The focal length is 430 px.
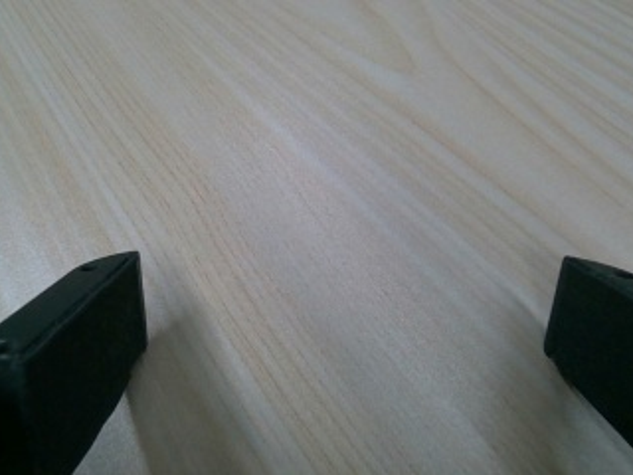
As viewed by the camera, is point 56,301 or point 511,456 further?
point 511,456

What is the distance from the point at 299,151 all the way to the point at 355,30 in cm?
5.6

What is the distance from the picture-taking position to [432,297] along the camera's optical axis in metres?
0.104

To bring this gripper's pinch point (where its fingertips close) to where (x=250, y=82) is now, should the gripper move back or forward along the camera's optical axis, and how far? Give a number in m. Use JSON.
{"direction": "forward", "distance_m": 0.023}

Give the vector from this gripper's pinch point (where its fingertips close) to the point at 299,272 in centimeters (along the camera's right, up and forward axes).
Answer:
(-0.9, -0.2, -0.7)

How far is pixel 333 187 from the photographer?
4.65 inches

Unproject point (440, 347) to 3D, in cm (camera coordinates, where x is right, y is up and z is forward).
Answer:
(2.8, -2.5, 9.9)

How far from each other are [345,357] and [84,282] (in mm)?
57

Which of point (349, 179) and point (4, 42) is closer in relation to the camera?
point (349, 179)

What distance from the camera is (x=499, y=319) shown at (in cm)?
10.2

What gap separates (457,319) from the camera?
0.334 ft

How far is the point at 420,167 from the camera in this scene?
12.2cm

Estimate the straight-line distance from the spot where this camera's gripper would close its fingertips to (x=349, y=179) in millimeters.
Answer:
24

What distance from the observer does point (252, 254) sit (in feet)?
0.354

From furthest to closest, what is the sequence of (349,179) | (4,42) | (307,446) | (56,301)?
(4,42)
(349,179)
(307,446)
(56,301)

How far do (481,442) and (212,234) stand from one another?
77 millimetres

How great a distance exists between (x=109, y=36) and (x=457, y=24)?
0.120 meters

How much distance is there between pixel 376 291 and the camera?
0.342 ft

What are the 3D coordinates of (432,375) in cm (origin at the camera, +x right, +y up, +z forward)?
(2.5, -3.0, 9.6)

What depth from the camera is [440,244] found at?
0.111 m

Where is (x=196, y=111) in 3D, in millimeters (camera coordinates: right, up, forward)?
(-36, 38, 129)

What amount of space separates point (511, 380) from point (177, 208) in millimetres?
91

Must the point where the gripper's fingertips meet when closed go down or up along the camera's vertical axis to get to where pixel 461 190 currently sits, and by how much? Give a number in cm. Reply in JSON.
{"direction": "up", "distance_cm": 1.9}

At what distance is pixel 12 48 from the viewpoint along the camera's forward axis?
141 millimetres

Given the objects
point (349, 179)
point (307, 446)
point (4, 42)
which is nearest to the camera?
point (307, 446)

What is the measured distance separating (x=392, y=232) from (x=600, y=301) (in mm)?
49

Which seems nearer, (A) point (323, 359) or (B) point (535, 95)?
(A) point (323, 359)
